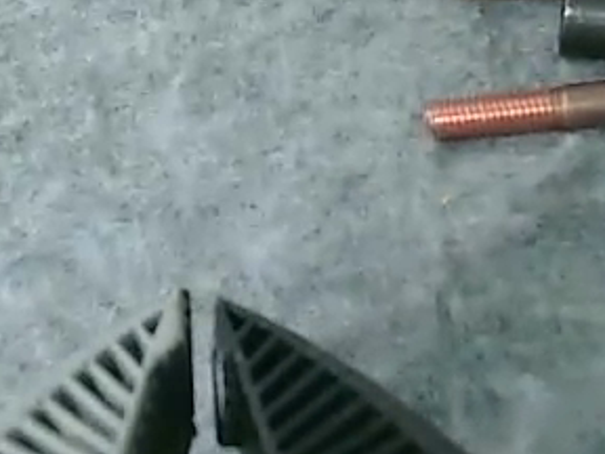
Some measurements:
Query: Depth to pixel (x=311, y=389), please. Answer in cm.
Result: Its depth is about 11.0 centimeters.
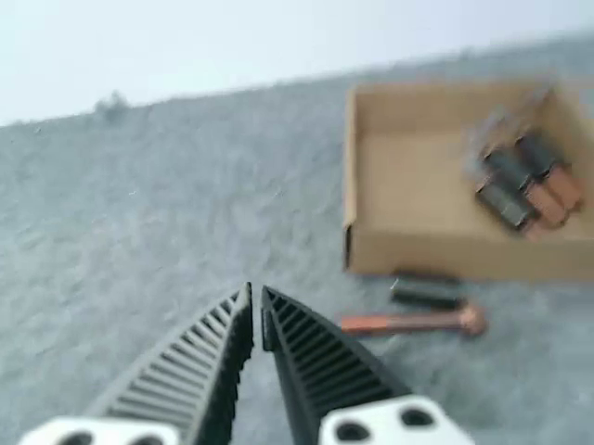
Query: Depth to pixel (x=61, y=40), please. Answer in cm.
Result: Its depth is about 40.6 centimeters.
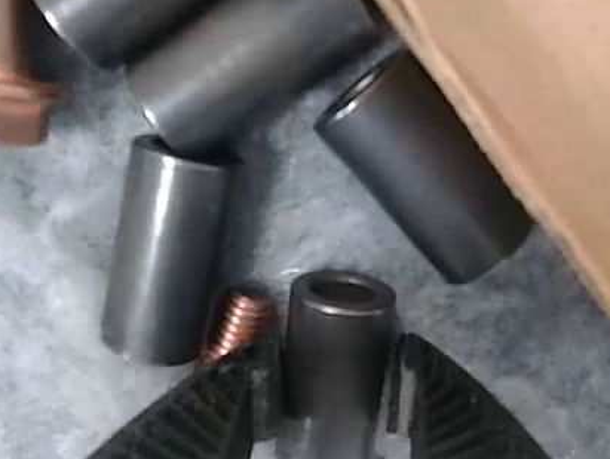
Query: Depth to the upright-looking dark sleeve seen at (x=331, y=382), please. Answer in cm.
Result: Its depth is about 11.1 centimeters.
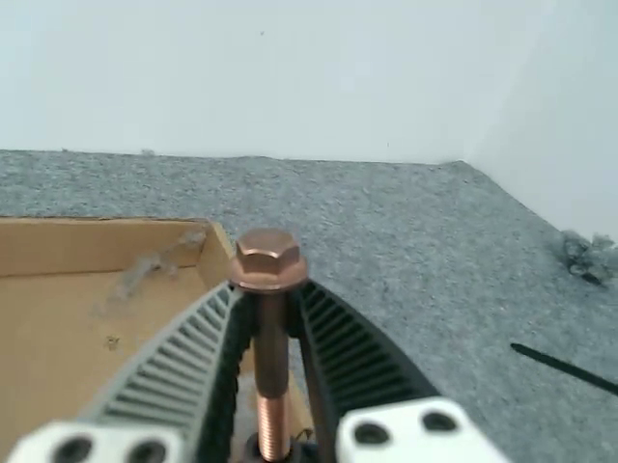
Query: Depth to the copper-coloured bolt seen at (x=268, y=263), please. Answer in cm.
Result: Its depth is about 10.9 centimeters.
